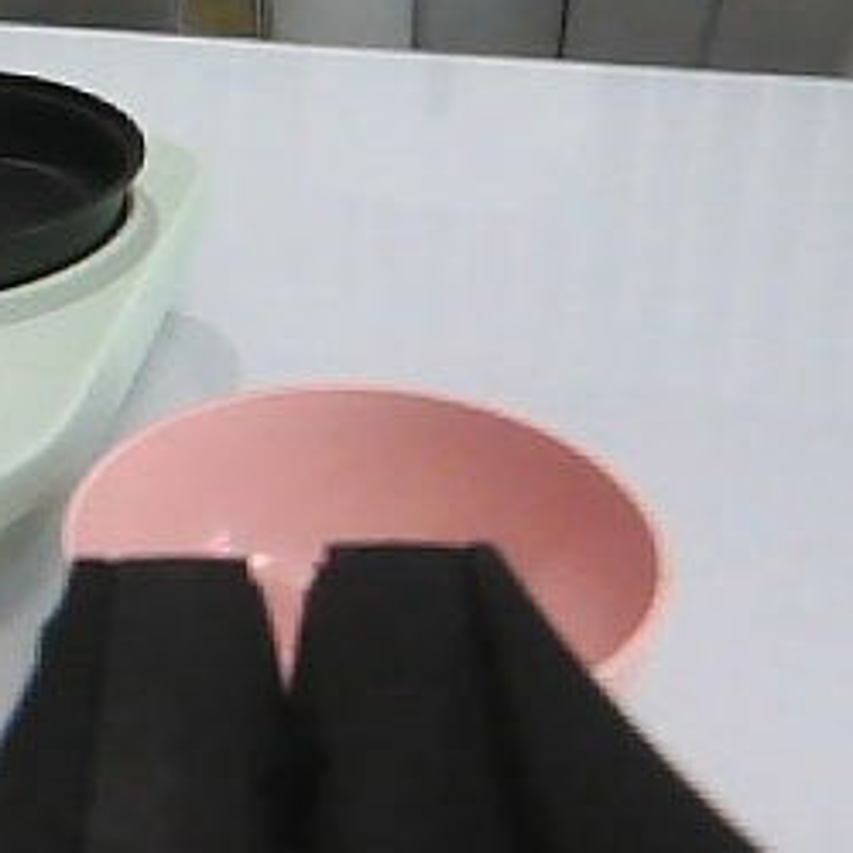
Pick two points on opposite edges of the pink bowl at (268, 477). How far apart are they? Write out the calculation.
Physical size ≈ 13.1 cm
Opposite edges: (70, 512), (659, 538)
Size in pixels = √((659 − 70)² + (538 − 512)²) = 590 px
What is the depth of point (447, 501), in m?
0.425
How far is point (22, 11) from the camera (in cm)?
184.1
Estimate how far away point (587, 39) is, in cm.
133.6
